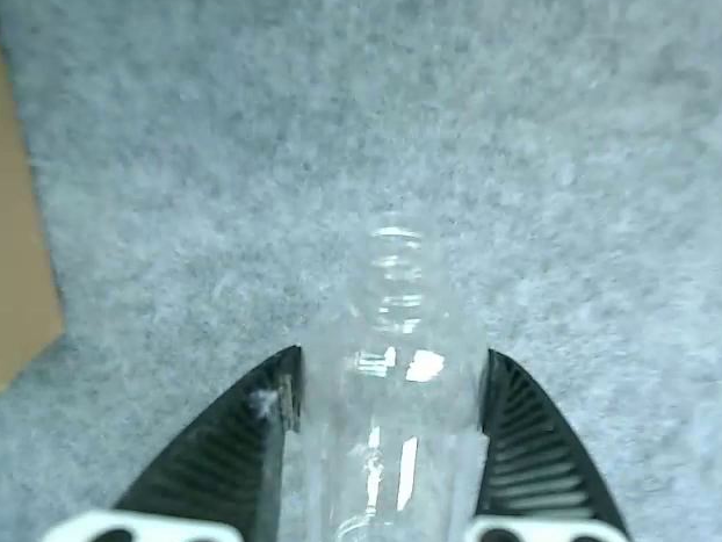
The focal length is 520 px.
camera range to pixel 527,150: 6.1 in.
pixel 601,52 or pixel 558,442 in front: Pixel 558,442.
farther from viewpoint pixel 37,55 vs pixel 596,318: Pixel 596,318.
